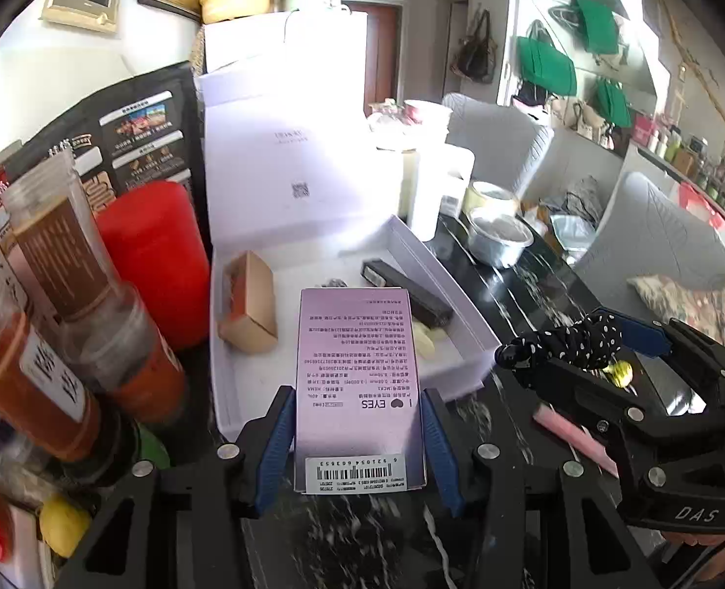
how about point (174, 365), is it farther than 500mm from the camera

no

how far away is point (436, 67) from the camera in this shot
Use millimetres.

2330mm

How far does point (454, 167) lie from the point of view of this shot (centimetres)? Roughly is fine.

45cm

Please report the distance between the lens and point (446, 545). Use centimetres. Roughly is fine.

15cm

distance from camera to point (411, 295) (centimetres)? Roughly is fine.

29cm

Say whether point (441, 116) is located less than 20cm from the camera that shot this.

no

